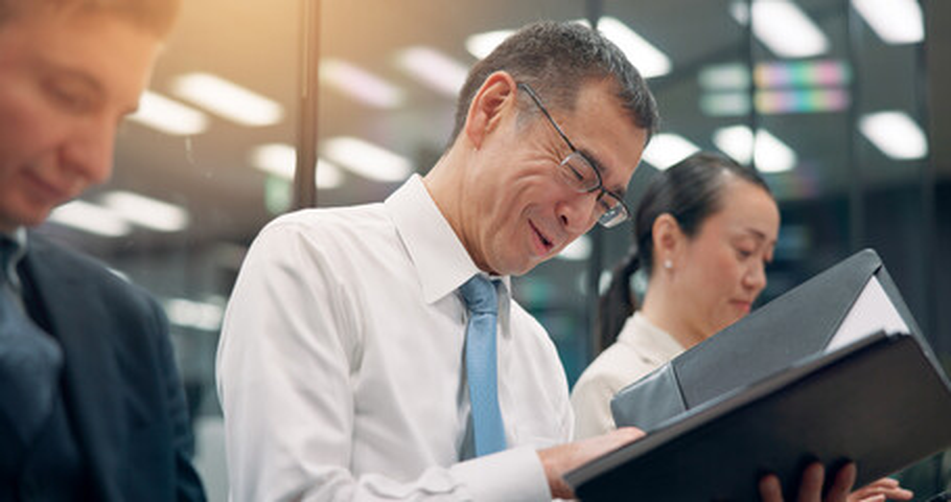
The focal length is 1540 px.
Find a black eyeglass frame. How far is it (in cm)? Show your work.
Position in the image: (605, 193)
Edges: (523, 82), (621, 222)
Apparent size = sqrt((621 - 523)^2 + (222 - 82)^2) = 171 px
Real size: about 15.9 cm
Depth = focal length * real size / apparent size = 1540 * 15.9 / 171 = 143.2 cm
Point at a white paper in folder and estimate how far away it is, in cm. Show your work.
Position in the image: (868, 316)
Edges: (826, 348), (891, 302)
Apparent size = sqrt((891 - 826)^2 + (348 - 302)^2) = 80 px
Real size: about 6.5 cm
Depth = focal length * real size / apparent size = 1540 * 6.5 / 80 = 125.1 cm
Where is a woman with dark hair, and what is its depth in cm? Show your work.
Position in the image: (682, 275)
Edges: (577, 436), (747, 168)
Apparent size = sqrt((747 - 577)^2 + (436 - 168)^2) = 317 px
Real size: about 37.6 cm
Depth = focal length * real size / apparent size = 1540 * 37.6 / 317 = 182.7 cm
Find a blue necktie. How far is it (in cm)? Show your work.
Position in the image: (483, 364)
Edges: (477, 277), (488, 452)
Apparent size = sqrt((488 - 477)^2 + (452 - 277)^2) = 175 px
Real size: about 14.7 cm
Depth = focal length * real size / apparent size = 1540 * 14.7 / 175 = 129.4 cm
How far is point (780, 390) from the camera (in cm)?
104.9
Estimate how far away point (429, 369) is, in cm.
127.5
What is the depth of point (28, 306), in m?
0.927
